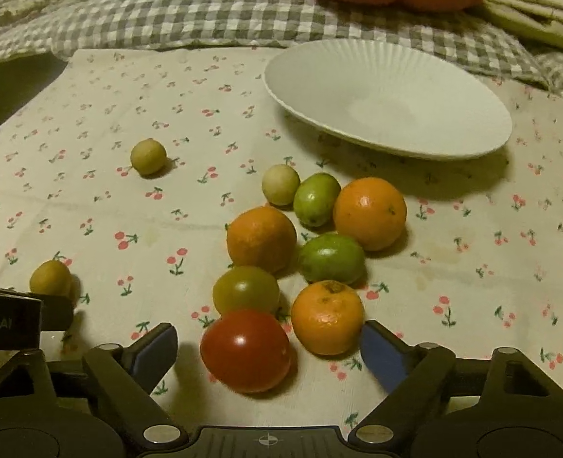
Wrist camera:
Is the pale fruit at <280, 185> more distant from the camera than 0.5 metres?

No.

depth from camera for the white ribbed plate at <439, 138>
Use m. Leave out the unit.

0.271

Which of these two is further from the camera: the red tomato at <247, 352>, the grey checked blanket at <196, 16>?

grey checked blanket

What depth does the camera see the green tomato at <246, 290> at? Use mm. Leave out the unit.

163

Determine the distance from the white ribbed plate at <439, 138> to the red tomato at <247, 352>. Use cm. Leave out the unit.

23.2

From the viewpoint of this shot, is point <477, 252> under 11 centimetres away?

No.

